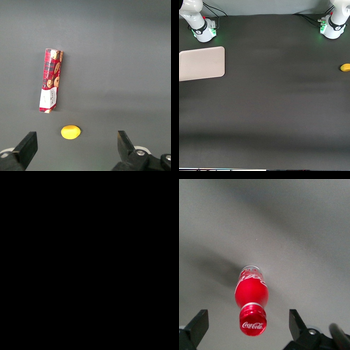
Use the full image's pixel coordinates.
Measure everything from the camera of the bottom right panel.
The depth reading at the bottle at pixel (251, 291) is 168 mm.
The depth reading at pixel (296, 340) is 87 mm.
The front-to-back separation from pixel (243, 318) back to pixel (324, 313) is 210 mm.
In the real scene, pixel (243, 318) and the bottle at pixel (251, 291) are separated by 46 mm, point to point.
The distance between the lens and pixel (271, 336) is 330 mm.
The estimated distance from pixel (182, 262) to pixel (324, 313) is 344 mm.
